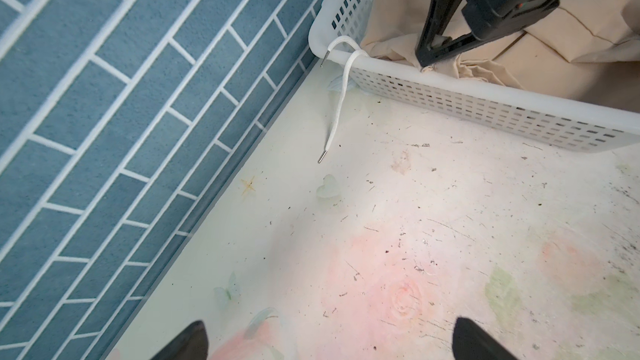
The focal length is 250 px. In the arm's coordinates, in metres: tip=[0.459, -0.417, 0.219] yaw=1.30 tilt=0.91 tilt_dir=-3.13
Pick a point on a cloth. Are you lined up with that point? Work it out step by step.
Cloth: at (611, 51)
Where the gripper would land if it went straight down: (390, 308)
Error right in the image ~ 0.241 m
Error up in the image ~ 0.219 m
Image right, in the arm's axes = (cos(yaw), sin(yaw)) = (cos(1.30), sin(1.30)) = (0.267, 0.964)
Image up, in the arm's axes = (-sin(yaw), cos(yaw)) = (-0.964, 0.267)
Move = error right * image right + error up * image up = 0.241 * (0.267, 0.964) + 0.219 * (-0.964, 0.267) = (-0.147, 0.291) m
New position = tip + move = (0.459, -0.417) + (-0.147, 0.291) = (0.312, -0.126) m
Distance to move = sqrt((-0.147)**2 + 0.291**2) = 0.326 m
Lined up (within 0.02 m)? 0.326 >= 0.02, so no
